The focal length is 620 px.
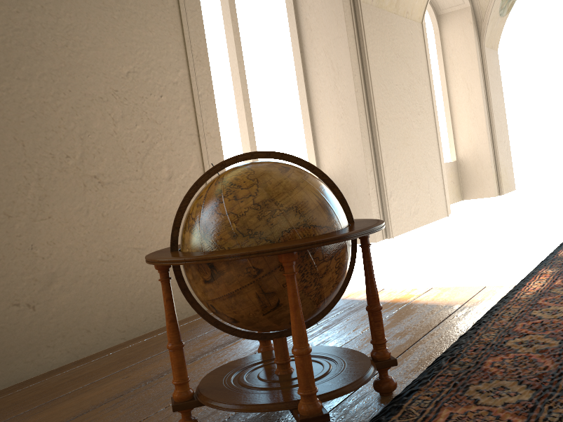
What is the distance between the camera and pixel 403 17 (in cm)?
1252

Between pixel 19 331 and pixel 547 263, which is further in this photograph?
pixel 547 263

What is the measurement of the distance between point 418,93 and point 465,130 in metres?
5.24

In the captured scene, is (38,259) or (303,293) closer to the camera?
(303,293)

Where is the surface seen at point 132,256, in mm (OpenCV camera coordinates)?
(-1437, 435, 5946)

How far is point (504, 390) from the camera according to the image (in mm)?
3252

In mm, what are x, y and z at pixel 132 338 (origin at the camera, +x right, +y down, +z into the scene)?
(-1409, 1206, 5854)

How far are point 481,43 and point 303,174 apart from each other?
51.9 feet

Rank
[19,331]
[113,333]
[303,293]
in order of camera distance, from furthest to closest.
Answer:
[113,333] → [19,331] → [303,293]

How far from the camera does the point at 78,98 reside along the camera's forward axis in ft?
18.4

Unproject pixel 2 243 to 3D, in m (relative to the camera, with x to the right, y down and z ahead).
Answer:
(-2.20, 0.26, 4.84)

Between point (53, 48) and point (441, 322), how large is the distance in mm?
4017

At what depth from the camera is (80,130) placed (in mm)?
5585

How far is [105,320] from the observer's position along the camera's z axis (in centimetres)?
561

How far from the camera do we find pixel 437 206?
515 inches

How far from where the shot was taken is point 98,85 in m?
5.80

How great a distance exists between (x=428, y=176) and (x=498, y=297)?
765 cm

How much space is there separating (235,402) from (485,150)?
1562cm

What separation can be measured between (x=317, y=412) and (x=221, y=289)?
72 cm

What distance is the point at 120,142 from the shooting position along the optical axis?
19.6ft

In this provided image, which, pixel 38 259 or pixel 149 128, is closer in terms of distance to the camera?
pixel 38 259

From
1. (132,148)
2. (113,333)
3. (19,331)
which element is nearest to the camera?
(19,331)

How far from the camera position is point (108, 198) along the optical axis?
227 inches
